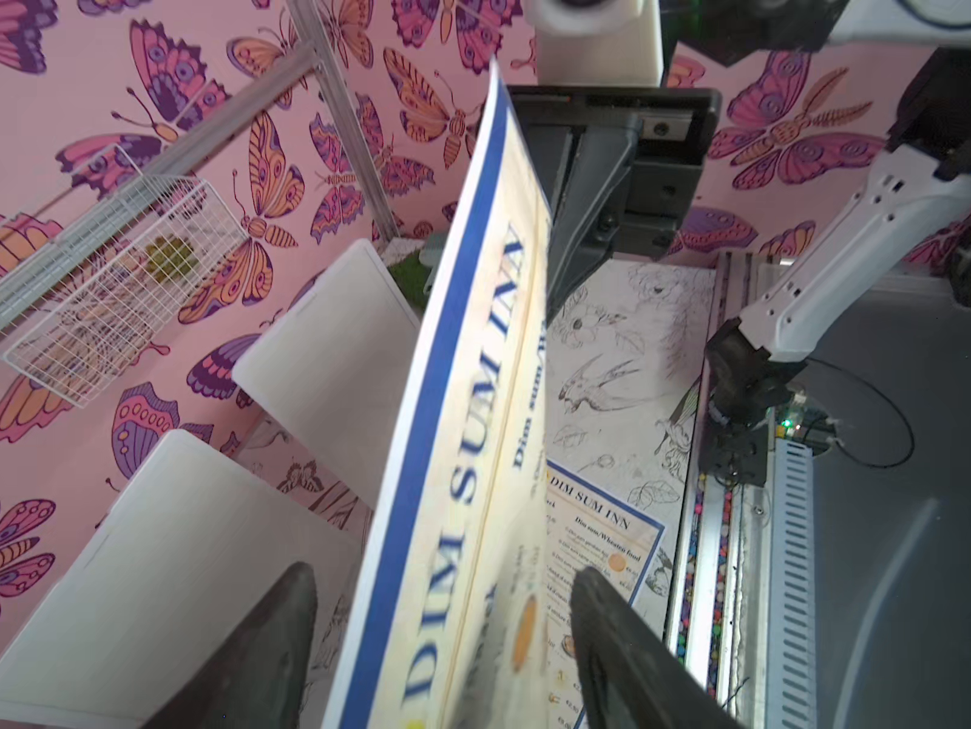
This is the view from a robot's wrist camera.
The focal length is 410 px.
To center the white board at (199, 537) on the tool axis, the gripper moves 25.7 cm to the left and 26.4 cm down.
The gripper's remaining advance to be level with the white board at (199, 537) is 24.2 cm.
